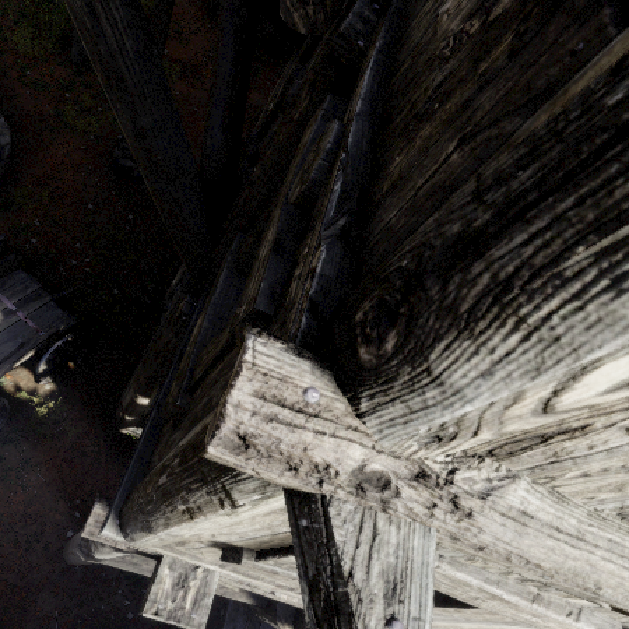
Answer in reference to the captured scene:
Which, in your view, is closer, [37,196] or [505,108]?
[505,108]

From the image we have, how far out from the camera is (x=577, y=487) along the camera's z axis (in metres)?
1.07

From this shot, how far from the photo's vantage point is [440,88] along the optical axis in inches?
49.1

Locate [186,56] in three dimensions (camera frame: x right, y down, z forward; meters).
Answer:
(-3.67, -7.16, 12.94)

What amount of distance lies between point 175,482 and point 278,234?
1.17 meters

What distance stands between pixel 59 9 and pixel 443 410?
14.7 m

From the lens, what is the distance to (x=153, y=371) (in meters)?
5.58

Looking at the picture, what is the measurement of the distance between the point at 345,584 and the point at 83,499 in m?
8.11

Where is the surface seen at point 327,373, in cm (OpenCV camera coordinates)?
(2, 13, 96)

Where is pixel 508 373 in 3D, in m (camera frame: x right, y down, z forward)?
(0.29, 0.10, 0.71)

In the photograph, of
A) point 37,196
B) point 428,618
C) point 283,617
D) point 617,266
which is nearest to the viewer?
point 617,266

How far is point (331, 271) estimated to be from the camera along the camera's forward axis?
46.4 inches

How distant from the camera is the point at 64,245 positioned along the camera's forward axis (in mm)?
9131

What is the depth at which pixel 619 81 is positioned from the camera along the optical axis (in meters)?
0.62

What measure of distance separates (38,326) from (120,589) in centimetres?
477

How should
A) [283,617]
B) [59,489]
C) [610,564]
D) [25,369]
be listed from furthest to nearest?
1. [25,369]
2. [59,489]
3. [283,617]
4. [610,564]

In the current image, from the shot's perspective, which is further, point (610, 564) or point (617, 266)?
point (610, 564)

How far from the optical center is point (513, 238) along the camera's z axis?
67 centimetres

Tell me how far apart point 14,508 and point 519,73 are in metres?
8.72

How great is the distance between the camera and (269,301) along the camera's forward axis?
1747 mm

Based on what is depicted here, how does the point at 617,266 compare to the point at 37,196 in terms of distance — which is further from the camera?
the point at 37,196

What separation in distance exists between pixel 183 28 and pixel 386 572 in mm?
15682

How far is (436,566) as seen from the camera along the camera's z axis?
166 cm
